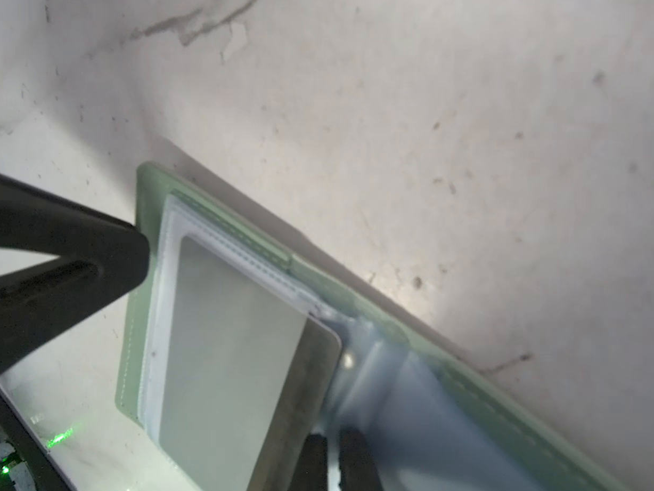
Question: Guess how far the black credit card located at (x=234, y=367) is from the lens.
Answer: 4.6 in

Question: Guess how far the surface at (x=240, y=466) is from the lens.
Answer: 5.0 in

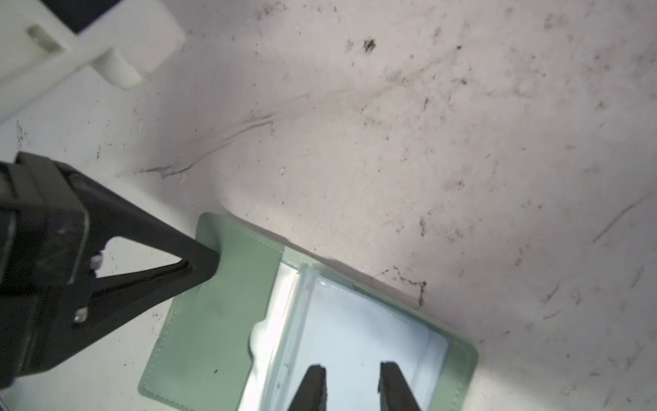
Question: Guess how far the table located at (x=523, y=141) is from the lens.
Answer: 4.2 in

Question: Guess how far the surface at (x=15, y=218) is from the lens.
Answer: 3.6 in

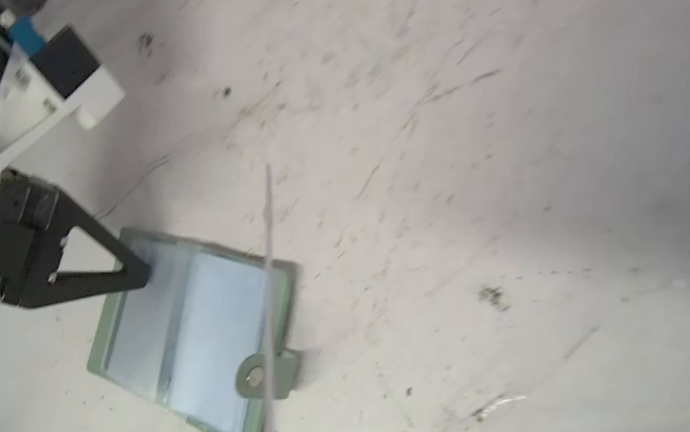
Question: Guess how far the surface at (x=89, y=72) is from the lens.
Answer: 11.1 in

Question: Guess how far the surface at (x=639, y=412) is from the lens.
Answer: 7.9 in

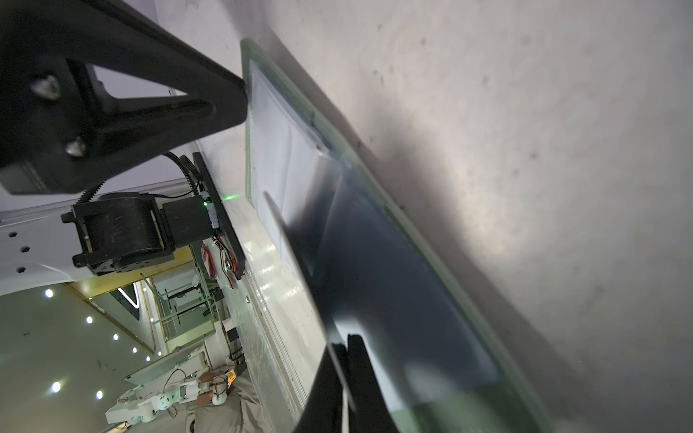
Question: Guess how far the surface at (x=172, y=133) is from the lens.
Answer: 4.1 in

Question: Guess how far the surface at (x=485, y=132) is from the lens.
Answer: 1.9 in

